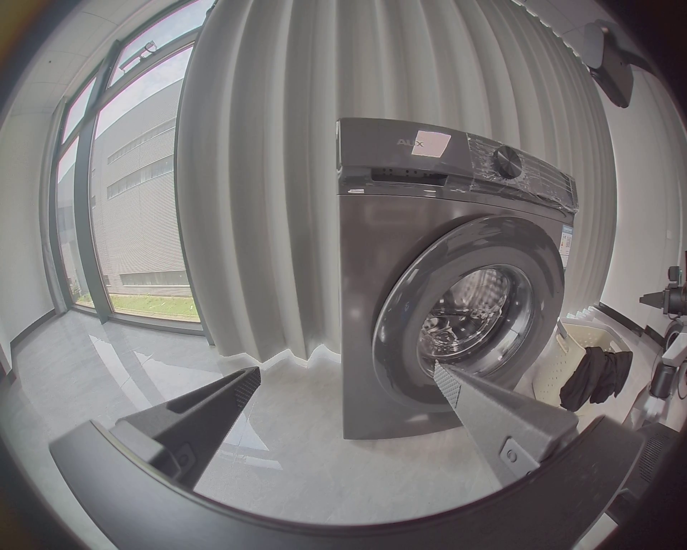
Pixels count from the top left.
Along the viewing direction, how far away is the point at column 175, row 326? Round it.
101 centimeters
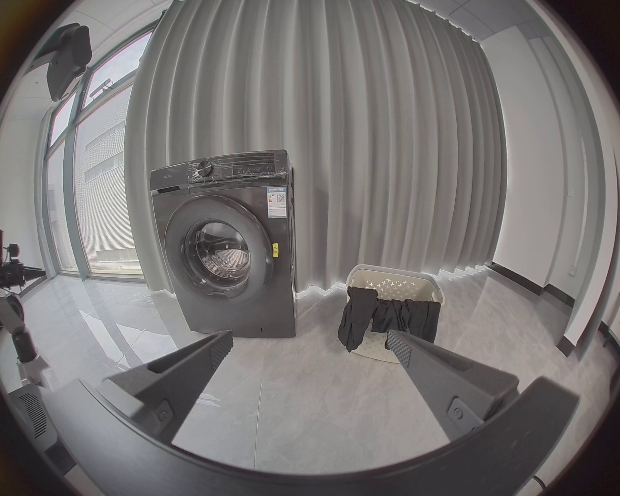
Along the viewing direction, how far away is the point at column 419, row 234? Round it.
117 centimeters
